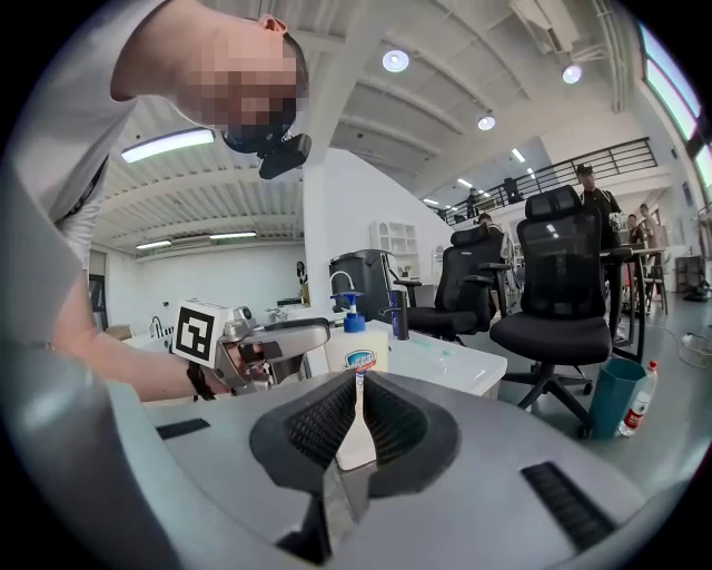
<question>What's the length of the vector from the bottle seen at x=359, y=357 to pixel x=261, y=235? Round it.</question>
<answer>That's roughly 5.3 m.</answer>
<question>Tell me the distance from the viewpoint to pixel x=398, y=267. Round it.</question>
<answer>About 3.3 m from the camera.</answer>
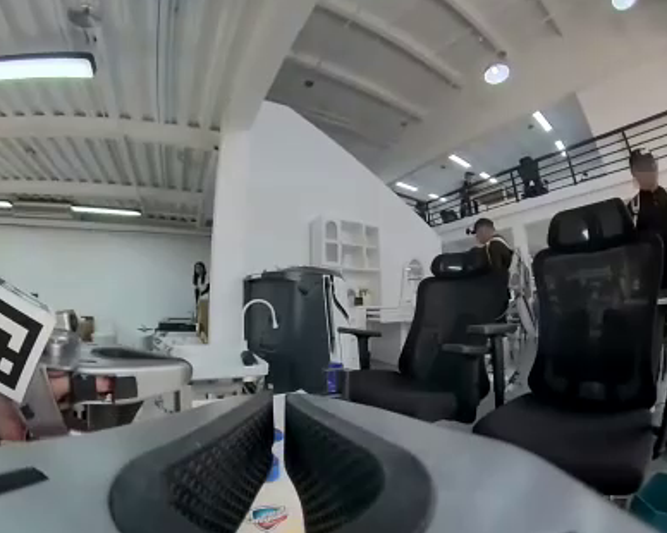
<question>What's the length of the vector from pixel x=191, y=129 to pixel x=394, y=50? Round it.</question>
<answer>That's roughly 5.3 m.</answer>
<question>Tell me the distance from the viewpoint to pixel x=88, y=119. Round it.</question>
<answer>About 1.7 m from the camera.</answer>
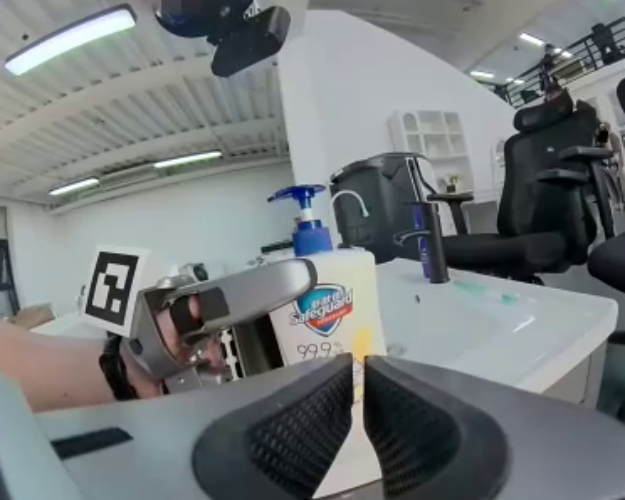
<question>What's the length of the vector from the dark tap seen at x=425, y=230 to pixel x=546, y=361? Round it.</question>
<answer>That's roughly 0.4 m.</answer>
<question>Tell me the distance from the viewpoint to the dark tap seen at x=425, y=230. Round it.</question>
<answer>About 0.5 m from the camera.</answer>
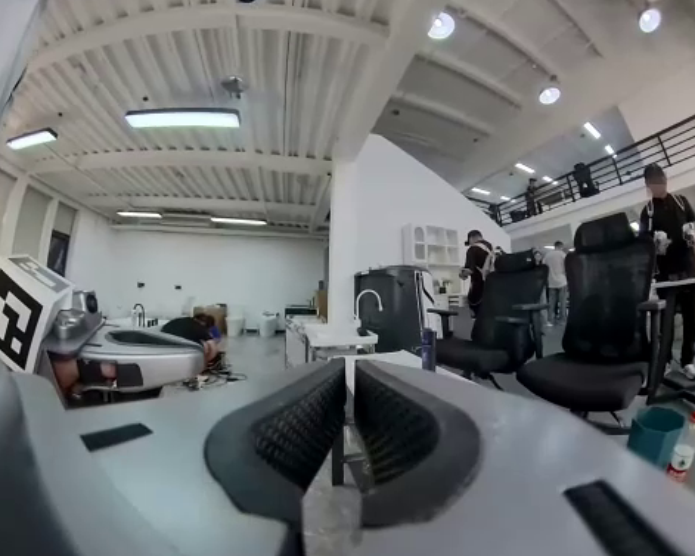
<question>What's the length of the vector from the blue bottle seen at x=430, y=348 to pixel x=346, y=170? Round it.</question>
<answer>That's roughly 2.2 m.</answer>
<question>Tell me the distance from the viewpoint to the blue bottle seen at x=430, y=348. Round it.</question>
<answer>About 0.9 m from the camera.</answer>
